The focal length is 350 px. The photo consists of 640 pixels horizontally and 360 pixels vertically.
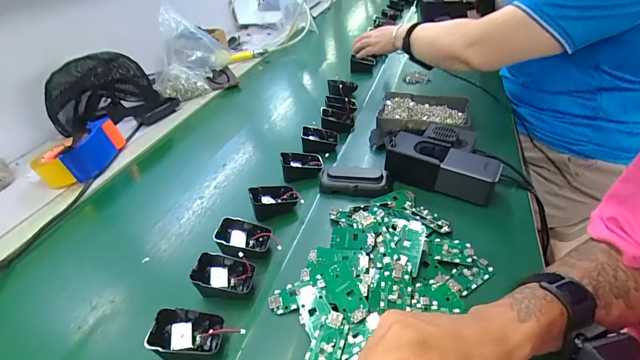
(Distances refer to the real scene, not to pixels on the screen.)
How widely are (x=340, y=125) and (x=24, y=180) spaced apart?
2.025 ft

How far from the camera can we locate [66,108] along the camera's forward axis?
777 millimetres

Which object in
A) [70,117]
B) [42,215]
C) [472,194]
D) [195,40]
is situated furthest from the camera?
[195,40]

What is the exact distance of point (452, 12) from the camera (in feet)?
4.222

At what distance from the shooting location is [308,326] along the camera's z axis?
35.5cm

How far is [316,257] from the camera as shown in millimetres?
419

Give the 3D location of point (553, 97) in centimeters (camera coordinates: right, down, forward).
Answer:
(46.7, -16.5, 69.3)

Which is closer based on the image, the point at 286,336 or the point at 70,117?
the point at 286,336

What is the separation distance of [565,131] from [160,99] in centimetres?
93.9

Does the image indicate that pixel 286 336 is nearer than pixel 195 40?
Yes

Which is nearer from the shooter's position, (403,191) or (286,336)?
(286,336)

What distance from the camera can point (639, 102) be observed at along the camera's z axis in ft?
2.122

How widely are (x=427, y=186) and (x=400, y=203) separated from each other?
0.056 meters

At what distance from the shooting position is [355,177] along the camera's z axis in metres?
0.516

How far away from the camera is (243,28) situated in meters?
1.511

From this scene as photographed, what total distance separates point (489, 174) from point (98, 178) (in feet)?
2.173

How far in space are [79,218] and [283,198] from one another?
388 mm

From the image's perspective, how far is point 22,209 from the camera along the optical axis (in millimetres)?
580

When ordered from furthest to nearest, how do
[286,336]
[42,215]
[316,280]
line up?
[42,215], [316,280], [286,336]

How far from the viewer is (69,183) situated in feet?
2.032

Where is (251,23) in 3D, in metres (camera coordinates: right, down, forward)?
(-0.292, -0.664, 1.471)

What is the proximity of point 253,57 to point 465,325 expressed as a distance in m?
1.065

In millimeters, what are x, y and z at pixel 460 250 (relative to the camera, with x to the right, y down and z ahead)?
(169, 85, 416)
